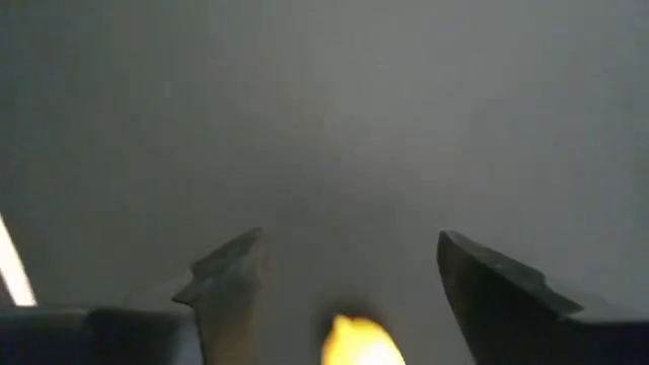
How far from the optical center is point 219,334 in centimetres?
6.7

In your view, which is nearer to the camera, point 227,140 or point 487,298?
point 487,298

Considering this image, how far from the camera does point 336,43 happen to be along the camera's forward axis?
0.719ft

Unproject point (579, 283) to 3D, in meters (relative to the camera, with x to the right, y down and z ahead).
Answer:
(0.171, 0.067, 0.221)

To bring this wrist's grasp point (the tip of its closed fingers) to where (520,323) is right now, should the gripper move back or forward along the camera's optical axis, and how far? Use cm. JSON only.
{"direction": "back", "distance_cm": 4.1}

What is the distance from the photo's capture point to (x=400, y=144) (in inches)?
8.69

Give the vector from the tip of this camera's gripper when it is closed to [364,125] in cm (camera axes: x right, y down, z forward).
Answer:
(1.5, -5.8, 11.2)

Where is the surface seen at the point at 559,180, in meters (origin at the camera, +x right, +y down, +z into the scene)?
(0.155, -0.002, 0.218)

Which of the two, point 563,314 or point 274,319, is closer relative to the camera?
point 563,314

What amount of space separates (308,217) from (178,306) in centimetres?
16.8

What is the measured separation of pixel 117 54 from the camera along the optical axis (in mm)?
224

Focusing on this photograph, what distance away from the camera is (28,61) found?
0.226 metres

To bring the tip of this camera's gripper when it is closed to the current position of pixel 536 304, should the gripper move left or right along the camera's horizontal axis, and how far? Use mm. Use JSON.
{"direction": "right", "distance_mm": 30}

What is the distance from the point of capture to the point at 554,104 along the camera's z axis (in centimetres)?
21.6

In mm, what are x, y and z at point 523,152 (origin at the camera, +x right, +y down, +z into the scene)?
(131, -21, 218)

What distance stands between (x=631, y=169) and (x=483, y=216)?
0.334 feet

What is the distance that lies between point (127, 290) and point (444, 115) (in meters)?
0.251

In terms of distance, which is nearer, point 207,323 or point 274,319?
point 207,323

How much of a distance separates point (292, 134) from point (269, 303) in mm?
118

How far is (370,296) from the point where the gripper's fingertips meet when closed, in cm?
13.2

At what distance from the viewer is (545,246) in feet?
0.723

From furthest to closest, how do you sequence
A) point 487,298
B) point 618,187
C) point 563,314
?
1. point 618,187
2. point 487,298
3. point 563,314

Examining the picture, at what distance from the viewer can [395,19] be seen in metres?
0.217

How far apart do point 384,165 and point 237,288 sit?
161mm

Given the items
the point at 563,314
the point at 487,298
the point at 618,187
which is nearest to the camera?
the point at 563,314

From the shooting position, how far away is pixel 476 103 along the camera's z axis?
0.218 metres

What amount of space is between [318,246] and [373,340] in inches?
2.70
